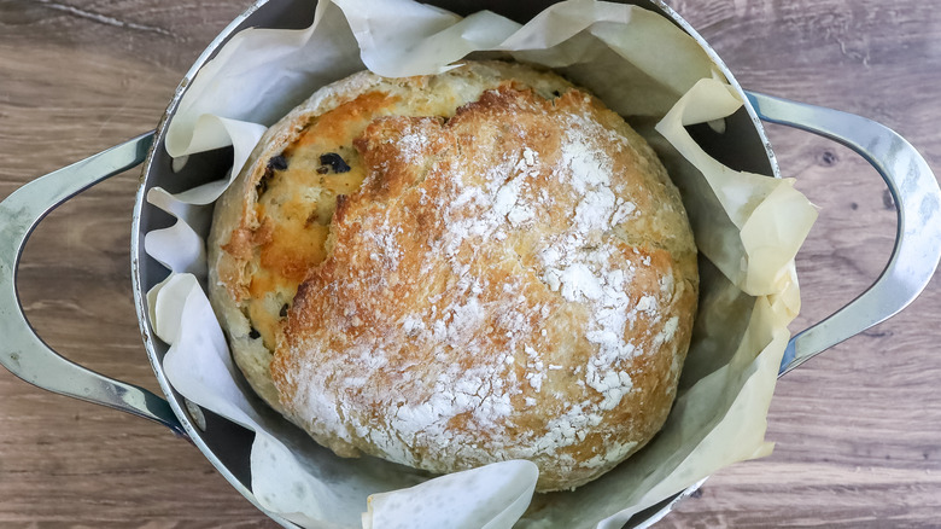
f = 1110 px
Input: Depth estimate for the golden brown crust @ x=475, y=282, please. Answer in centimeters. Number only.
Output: 45
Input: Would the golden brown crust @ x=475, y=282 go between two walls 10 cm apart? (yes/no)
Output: No.
